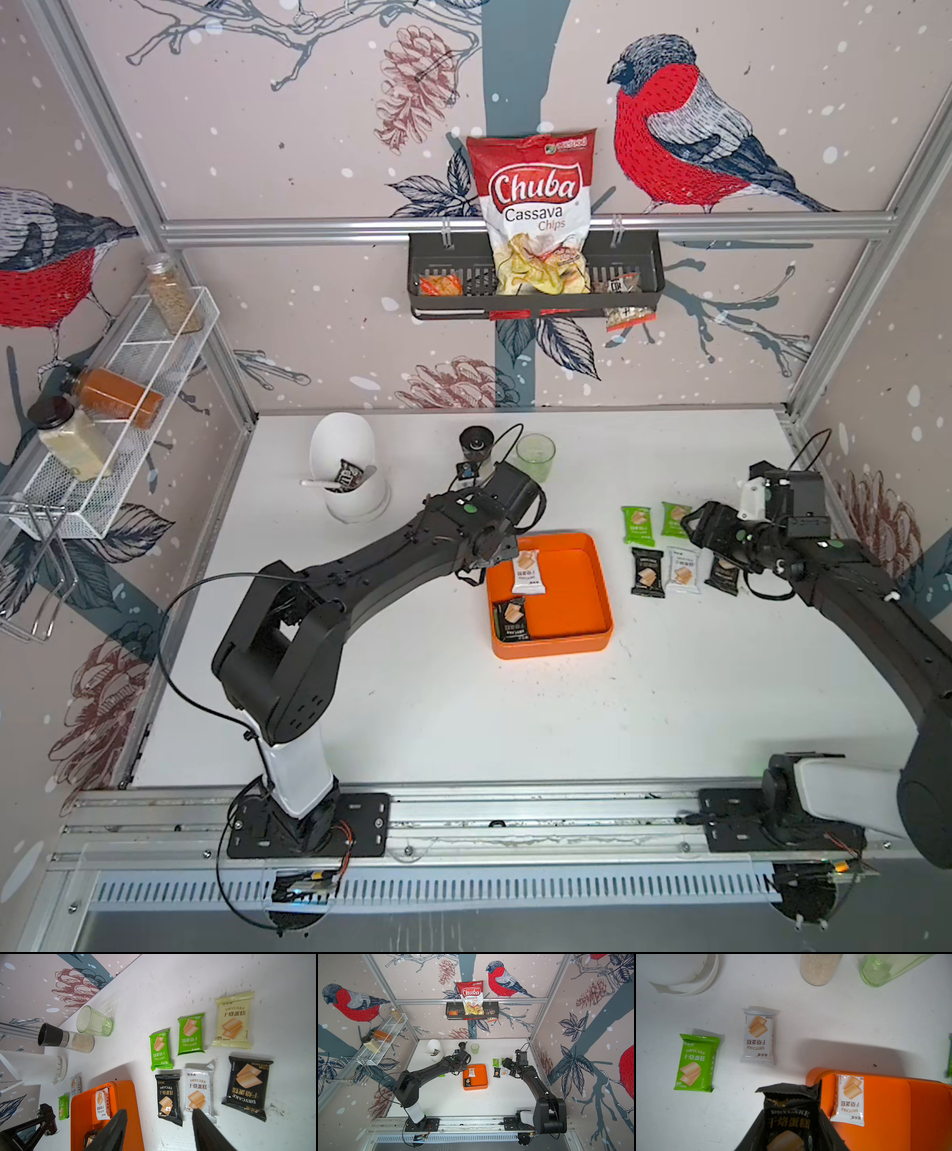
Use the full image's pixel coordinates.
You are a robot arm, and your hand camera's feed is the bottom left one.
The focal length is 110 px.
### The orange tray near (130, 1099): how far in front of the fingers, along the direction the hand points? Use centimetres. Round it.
12 cm.

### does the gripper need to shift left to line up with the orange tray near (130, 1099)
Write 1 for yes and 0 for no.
1

